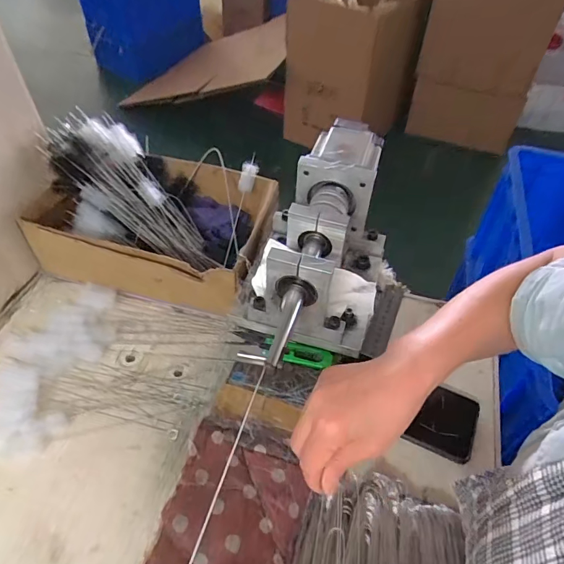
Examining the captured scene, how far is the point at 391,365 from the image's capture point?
32.9cm

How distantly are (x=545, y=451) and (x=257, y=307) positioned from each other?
10.92 inches

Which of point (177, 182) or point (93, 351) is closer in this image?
point (93, 351)

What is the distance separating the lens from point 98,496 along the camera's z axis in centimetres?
41.2

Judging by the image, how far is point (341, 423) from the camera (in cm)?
31.0

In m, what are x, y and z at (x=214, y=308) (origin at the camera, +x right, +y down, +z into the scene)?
(-0.086, 0.035, 0.554)

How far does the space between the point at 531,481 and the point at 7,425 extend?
0.47 m

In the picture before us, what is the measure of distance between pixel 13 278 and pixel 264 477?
16.58 inches

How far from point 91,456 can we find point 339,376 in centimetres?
27.7

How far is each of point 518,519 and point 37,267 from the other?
60.3cm

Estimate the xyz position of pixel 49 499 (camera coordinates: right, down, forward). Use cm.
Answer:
(-21.9, 20.6, 40.8)

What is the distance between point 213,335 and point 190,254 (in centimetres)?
11.0

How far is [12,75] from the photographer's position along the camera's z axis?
51.0 centimetres

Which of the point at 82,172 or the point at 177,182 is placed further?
the point at 177,182

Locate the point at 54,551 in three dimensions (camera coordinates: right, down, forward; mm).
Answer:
(-201, 239, 381)

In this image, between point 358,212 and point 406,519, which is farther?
point 358,212

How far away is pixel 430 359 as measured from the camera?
32.6 cm

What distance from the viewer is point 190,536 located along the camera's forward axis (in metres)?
0.33

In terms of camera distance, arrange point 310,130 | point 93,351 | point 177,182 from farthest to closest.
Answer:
1. point 310,130
2. point 177,182
3. point 93,351

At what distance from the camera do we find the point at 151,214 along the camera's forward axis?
0.57m

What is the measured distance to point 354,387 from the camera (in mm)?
320

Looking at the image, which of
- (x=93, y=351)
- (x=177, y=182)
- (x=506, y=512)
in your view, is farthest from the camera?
(x=177, y=182)

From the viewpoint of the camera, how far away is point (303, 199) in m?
0.51
